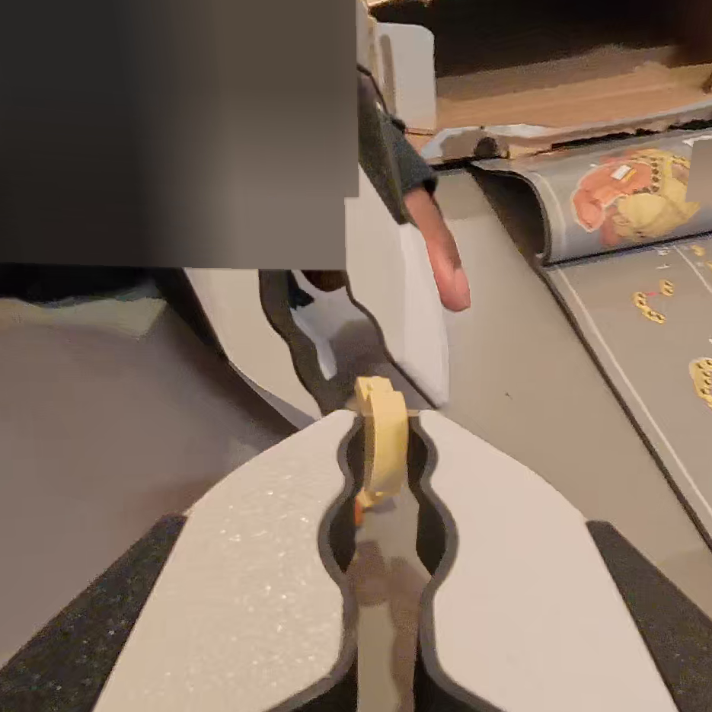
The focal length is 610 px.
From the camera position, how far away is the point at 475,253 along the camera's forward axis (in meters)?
0.350

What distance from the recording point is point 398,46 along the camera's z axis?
42.6 centimetres

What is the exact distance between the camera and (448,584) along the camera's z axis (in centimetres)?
7.8

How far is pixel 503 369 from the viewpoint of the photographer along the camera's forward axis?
278 millimetres

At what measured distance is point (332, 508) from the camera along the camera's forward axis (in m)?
0.094

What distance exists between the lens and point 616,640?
0.069m

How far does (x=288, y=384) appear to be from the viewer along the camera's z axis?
20.7 cm
